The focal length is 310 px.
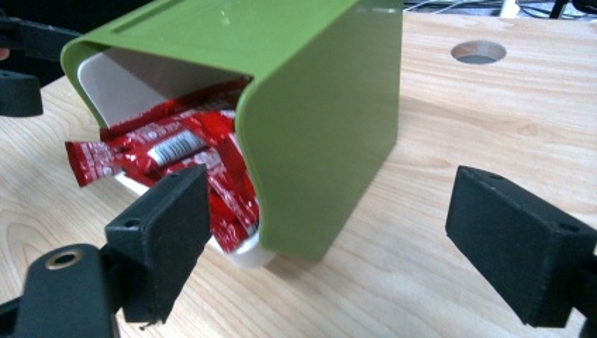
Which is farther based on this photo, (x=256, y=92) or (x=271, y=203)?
(x=271, y=203)

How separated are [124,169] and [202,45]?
0.080m

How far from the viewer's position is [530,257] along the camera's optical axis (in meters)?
0.066

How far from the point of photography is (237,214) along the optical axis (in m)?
0.130

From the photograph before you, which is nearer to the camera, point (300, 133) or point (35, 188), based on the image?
point (300, 133)

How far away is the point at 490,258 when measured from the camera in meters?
0.078

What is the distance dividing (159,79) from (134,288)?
0.167 m

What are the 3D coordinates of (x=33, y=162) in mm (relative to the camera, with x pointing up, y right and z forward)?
(7, -292, 335)

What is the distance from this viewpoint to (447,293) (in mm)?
163

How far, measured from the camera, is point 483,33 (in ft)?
1.107

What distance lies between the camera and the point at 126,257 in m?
0.062

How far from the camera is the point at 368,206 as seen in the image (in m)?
0.211

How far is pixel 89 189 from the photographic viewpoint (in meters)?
0.283

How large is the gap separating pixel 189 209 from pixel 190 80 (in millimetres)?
158

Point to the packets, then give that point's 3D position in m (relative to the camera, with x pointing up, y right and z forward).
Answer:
[175, 159], at (0.005, -0.063, 0.158)

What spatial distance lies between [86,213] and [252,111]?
9.48 inches

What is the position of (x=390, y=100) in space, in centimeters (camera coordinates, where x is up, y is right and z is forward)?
(4.5, 6.2, 20.3)

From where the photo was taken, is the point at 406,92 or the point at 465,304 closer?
the point at 465,304
